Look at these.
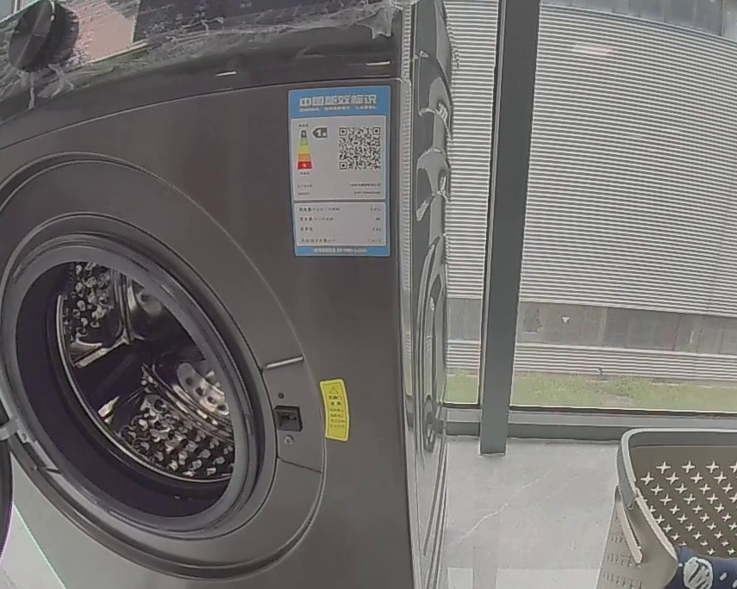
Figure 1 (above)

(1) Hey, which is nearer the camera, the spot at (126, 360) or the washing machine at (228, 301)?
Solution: The washing machine at (228, 301) is closer to the camera.
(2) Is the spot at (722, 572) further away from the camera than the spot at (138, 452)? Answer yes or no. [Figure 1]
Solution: No.
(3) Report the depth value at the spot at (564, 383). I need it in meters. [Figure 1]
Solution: Around 1.106 m.
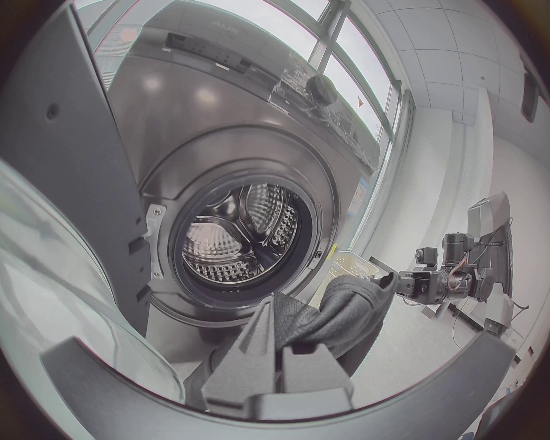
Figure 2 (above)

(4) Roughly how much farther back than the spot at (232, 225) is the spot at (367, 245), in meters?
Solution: Roughly 1.486 m farther from the camera.
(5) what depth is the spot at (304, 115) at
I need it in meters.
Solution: The depth is 0.214 m.
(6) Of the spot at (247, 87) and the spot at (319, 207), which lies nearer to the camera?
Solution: Pretty sure it's the spot at (247, 87).
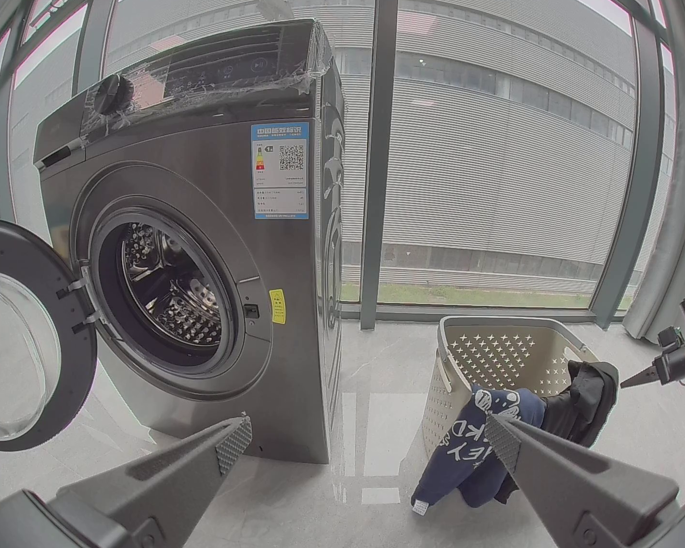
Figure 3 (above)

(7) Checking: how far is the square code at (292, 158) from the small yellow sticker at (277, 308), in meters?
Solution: 0.196 m or so.
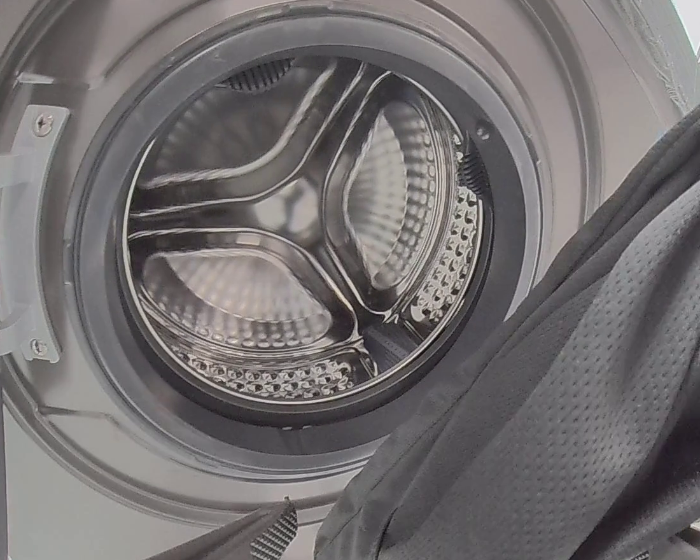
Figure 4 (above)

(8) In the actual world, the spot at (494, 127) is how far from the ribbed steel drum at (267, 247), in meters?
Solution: Straight line: 0.352 m.
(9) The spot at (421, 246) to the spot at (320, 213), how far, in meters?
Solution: My estimate is 0.181 m.
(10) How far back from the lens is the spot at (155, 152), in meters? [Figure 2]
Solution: The camera is 0.144 m from the spot at (155, 152).
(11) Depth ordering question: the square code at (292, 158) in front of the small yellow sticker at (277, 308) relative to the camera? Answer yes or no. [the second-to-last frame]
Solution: Yes.
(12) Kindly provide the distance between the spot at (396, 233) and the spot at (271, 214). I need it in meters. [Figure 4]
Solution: I'd say 0.196 m.
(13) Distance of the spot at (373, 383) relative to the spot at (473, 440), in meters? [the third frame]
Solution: Just about 0.500 m.
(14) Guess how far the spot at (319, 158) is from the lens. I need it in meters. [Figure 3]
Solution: 0.276 m or so.
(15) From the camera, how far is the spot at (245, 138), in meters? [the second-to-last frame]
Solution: Its depth is about 0.261 m.
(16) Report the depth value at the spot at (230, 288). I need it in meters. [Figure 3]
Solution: The depth is 0.350 m.
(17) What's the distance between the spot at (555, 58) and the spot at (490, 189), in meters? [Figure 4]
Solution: They're about 0.112 m apart.
